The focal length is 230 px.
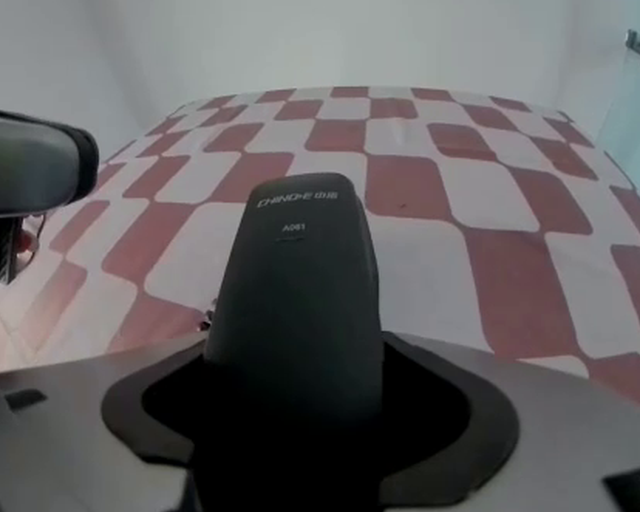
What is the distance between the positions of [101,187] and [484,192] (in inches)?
17.46

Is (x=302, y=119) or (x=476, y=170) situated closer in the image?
(x=476, y=170)

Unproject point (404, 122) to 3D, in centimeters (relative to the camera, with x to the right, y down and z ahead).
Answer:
(10.6, -15.7, 24.8)

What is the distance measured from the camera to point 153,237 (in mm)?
168

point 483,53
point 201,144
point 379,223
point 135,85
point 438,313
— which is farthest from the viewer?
point 135,85

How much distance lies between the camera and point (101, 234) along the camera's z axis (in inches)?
6.95

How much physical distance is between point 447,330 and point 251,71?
1085 mm

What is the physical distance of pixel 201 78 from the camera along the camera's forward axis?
786 millimetres

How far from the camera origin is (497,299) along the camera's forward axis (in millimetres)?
118

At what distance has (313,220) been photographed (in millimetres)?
96

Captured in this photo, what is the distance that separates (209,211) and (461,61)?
3.324 ft

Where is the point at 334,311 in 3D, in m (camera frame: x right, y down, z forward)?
(0.005, 0.018, 0.078)

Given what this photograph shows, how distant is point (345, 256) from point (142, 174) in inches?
11.67

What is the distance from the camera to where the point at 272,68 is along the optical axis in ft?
2.448

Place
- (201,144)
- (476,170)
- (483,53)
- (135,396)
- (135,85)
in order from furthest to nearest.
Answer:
(135,85) > (483,53) > (201,144) > (476,170) > (135,396)

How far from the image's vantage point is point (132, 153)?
28.8cm

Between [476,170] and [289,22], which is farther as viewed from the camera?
[289,22]

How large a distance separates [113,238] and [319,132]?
0.810 ft

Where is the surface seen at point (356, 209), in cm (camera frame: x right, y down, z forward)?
(1.7, -2.1, 10.5)

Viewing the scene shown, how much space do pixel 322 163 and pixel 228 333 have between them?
0.175 meters

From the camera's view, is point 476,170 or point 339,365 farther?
point 476,170

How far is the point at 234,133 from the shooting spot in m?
0.273

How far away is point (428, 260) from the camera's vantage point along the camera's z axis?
0.137 m
